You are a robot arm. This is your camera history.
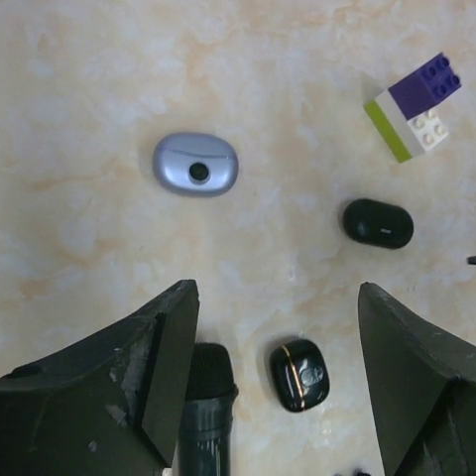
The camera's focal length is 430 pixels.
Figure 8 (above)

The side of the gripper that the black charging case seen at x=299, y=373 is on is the right.
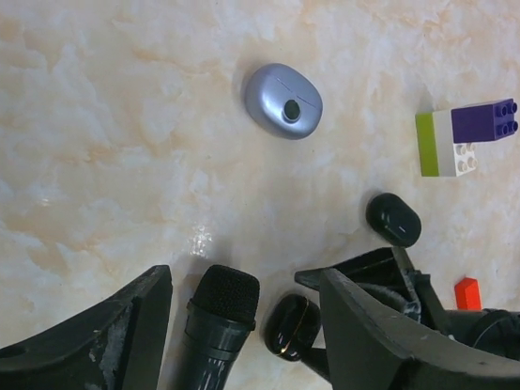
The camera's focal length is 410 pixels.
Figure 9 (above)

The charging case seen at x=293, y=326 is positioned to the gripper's right.
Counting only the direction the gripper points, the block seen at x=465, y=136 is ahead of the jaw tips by 8.7 inches.
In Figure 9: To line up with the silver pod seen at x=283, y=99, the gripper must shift right.
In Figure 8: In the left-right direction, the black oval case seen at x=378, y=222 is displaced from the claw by 3.4 inches right.
